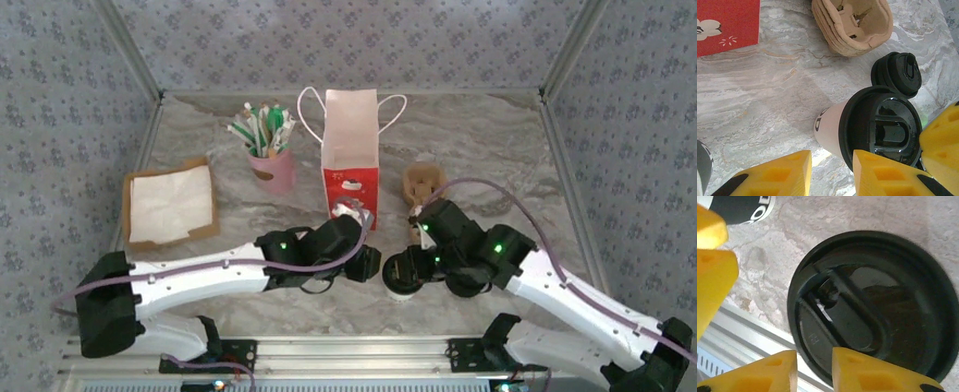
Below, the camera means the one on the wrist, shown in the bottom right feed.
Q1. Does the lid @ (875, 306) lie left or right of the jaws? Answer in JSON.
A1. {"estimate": "right"}

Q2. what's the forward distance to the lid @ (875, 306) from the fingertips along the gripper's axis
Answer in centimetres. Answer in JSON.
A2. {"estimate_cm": 1.8}

